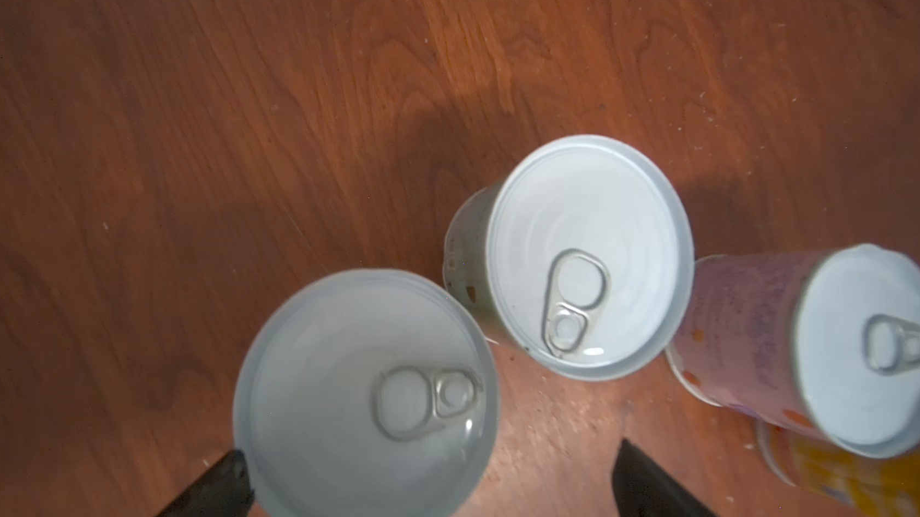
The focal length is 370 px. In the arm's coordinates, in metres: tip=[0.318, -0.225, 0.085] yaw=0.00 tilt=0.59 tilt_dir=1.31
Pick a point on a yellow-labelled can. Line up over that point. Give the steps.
Yellow-labelled can: pixel (366, 408)
Going straight down, the gripper lands at: (420, 445)
Offset right in the image: about -0.016 m
Offset up in the image: about 0.011 m
Image right, in the arm's axes = (cos(yaw), sin(yaw)) = (cos(0.00), sin(0.00)) = (1.000, 0.000)
Image up, in the arm's axes = (-sin(yaw), cos(yaw)) = (0.000, 1.000)
Move = offset right * image right + offset up * image up = -0.016 * (1.000, 0.000) + 0.011 * (0.000, 1.000) = (-0.016, 0.011) m
New position = tip + move = (0.318, -0.225) + (-0.016, 0.011) = (0.302, -0.214) m
Distance to move = sqrt((-0.016)^2 + 0.011^2) = 0.019 m
Lined up already (within 0.02 m)? 0.019 < 0.02, so yes
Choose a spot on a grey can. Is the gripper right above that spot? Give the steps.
Grey can: pixel (587, 254)
Going straight down, the gripper lands at: (420, 445)
Offset right in the image: about 0.056 m
Offset up in the image: about 0.053 m
Image right, in the arm's axes = (cos(yaw), sin(yaw)) = (cos(0.00), sin(0.00)) = (1.000, 0.000)
Image up, in the arm's axes = (-sin(yaw), cos(yaw)) = (0.000, 1.000)
Move = offset right * image right + offset up * image up = 0.056 * (1.000, 0.000) + 0.053 * (0.000, 1.000) = (0.056, 0.053) m
New position = tip + move = (0.318, -0.225) + (0.056, 0.053) = (0.374, -0.172) m
Distance to move = sqrt(0.056^2 + 0.053^2) = 0.077 m
Lined up (within 0.02 m)? 0.077 >= 0.02, so no
